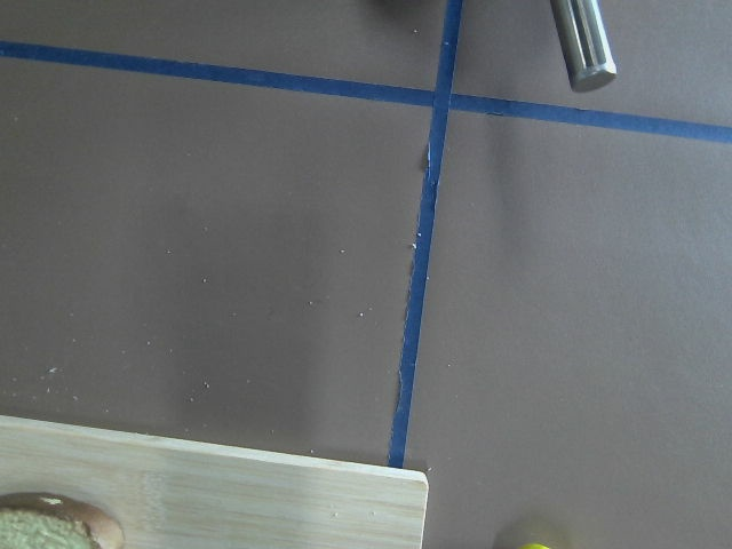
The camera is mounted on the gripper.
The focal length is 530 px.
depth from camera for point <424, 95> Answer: I'd say 0.340 m.
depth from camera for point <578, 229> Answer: I'd say 0.341 m.
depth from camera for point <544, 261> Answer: I'd say 0.342 m.
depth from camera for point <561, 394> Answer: I'd say 0.343 m.
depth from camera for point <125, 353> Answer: I'd say 0.347 m.
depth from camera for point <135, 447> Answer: I'd say 0.333 m.
